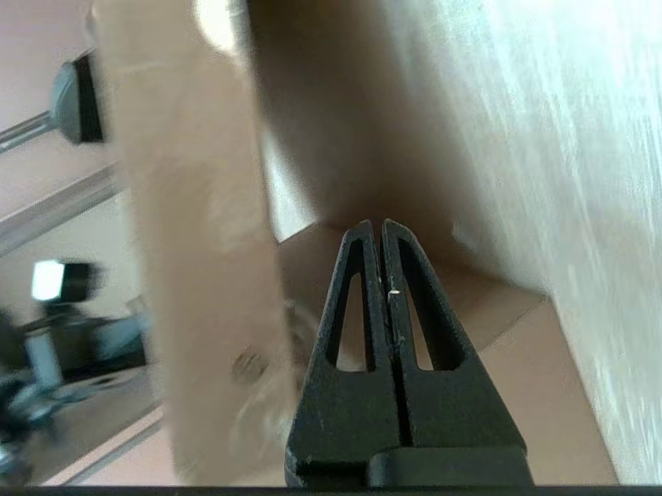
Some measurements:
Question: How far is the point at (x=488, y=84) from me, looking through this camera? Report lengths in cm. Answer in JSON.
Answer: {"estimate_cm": 19.6}

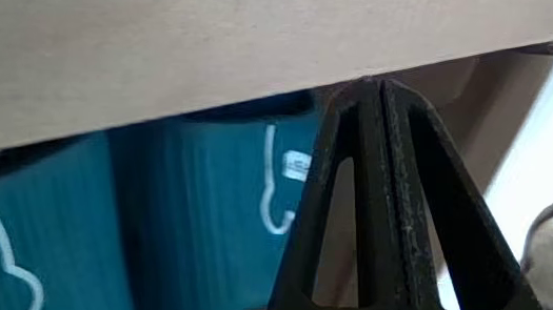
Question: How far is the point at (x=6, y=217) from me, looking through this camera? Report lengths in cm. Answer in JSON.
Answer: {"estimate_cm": 18.7}

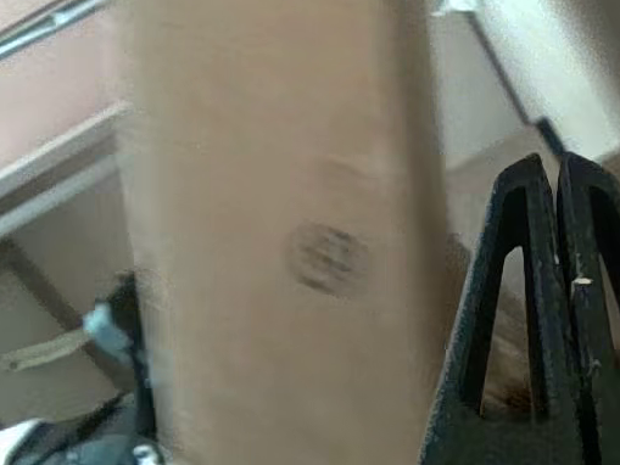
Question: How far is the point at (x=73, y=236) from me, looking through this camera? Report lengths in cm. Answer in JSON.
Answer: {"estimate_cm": 123.7}

